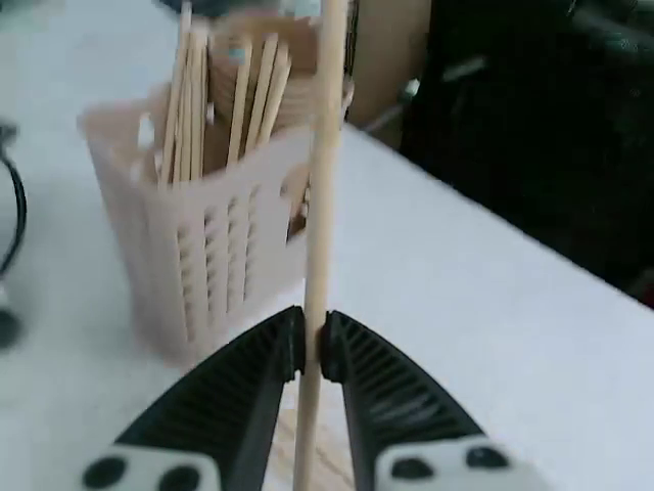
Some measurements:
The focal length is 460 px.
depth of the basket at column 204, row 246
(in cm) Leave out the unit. 25.7
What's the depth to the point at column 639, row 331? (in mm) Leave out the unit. 411
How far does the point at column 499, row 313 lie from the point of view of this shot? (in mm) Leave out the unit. 399
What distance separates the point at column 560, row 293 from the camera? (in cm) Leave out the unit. 42.6
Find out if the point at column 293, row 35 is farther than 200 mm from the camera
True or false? True
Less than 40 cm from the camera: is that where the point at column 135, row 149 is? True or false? True
